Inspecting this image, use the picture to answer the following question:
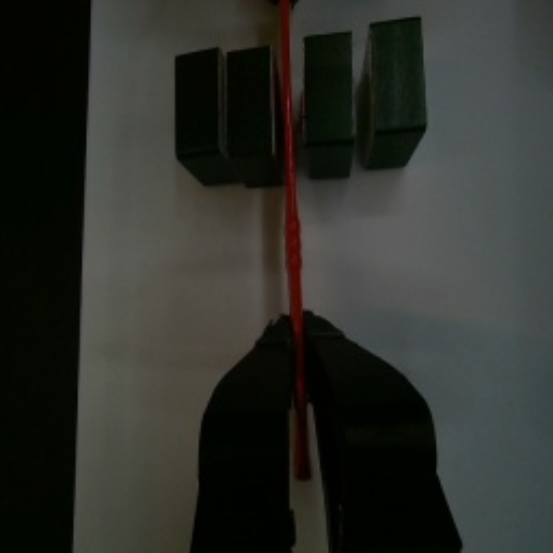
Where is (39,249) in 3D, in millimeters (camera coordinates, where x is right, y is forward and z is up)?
(-142, 199, 12)

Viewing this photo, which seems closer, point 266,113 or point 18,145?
point 266,113

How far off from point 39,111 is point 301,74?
16.1 cm

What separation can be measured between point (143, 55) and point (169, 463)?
176 millimetres

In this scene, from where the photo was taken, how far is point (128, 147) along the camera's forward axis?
0.196 m

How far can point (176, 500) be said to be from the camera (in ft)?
0.580

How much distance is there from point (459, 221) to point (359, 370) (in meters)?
0.115

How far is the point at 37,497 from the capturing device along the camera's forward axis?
18.7cm

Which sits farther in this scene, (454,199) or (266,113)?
(454,199)

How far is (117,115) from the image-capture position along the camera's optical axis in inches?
7.80

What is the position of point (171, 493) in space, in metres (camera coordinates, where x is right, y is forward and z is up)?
(-0.057, 0.177, -0.086)

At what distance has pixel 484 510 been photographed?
0.158 meters

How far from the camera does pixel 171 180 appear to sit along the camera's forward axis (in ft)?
0.626

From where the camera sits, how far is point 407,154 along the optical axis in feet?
0.514

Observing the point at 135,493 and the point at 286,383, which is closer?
the point at 286,383

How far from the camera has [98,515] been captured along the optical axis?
18.1 cm

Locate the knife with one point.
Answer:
(292, 227)

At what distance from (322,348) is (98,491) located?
15.6 centimetres
